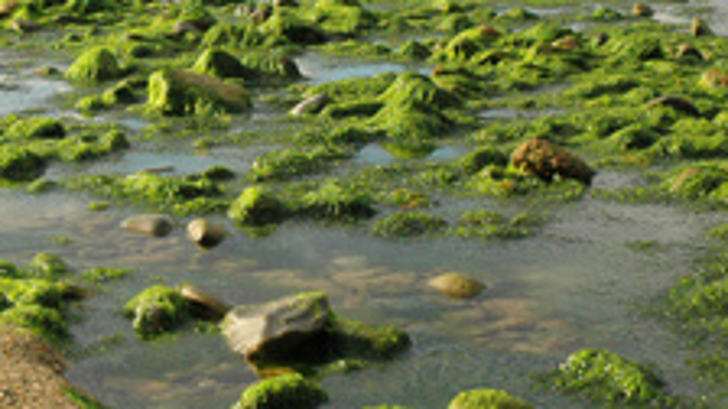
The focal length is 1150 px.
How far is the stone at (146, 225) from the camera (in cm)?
768.0
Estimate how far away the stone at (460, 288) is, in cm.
659.4
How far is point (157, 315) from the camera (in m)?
6.24
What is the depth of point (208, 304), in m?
6.31
